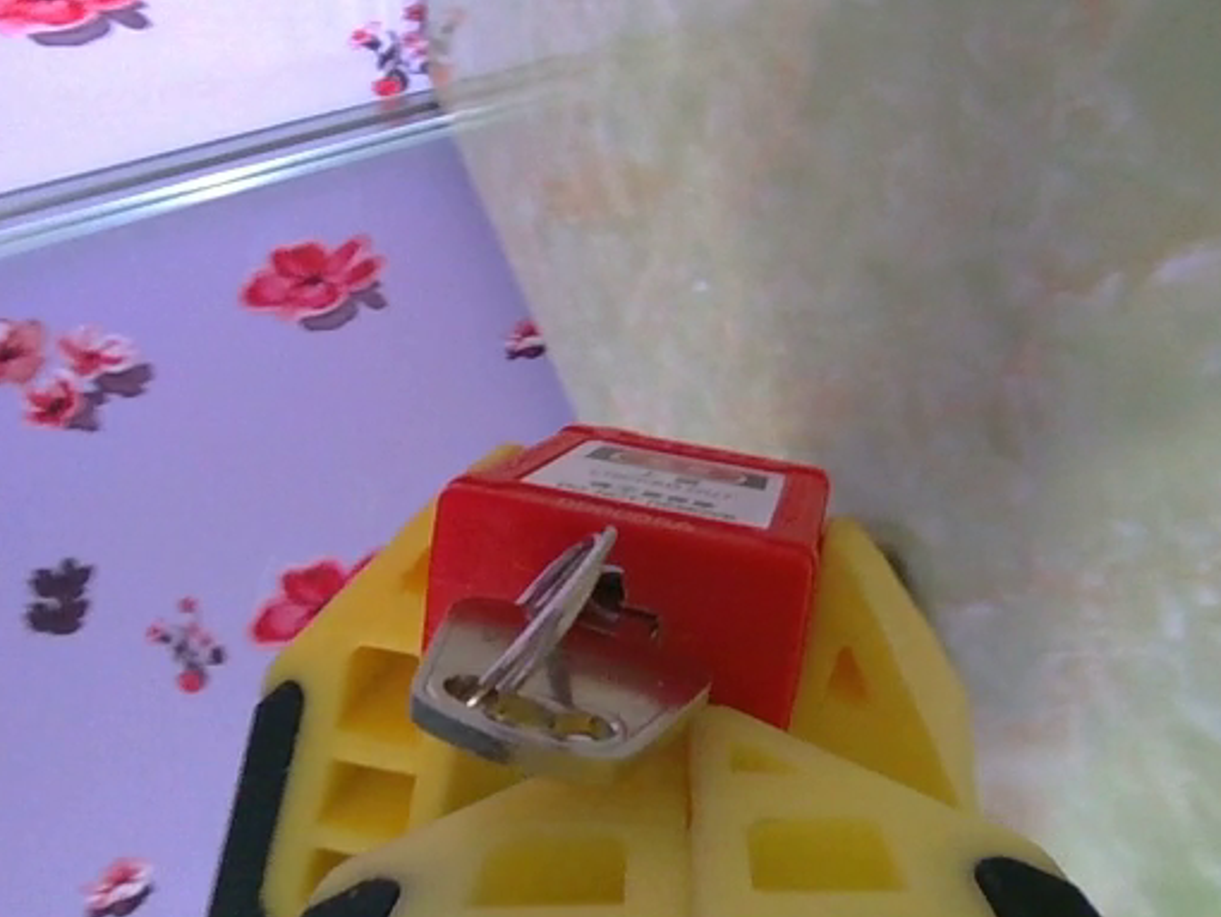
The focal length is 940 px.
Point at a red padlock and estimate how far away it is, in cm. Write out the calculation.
Location: (719, 530)
Opposite edges: (433, 527), (812, 600)
Size in the image = √((812 - 433)² + (600 - 527)²) = 386 px
Physical size ≈ 3.8 cm
Distance from the camera = focal length · physical size / size in the image = 940 · 3.8 / 386 = 9.3 cm
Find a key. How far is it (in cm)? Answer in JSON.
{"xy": [554, 683], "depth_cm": 7.9}
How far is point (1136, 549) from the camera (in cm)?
23.7
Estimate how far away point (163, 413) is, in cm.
74.1
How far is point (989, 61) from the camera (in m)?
0.22
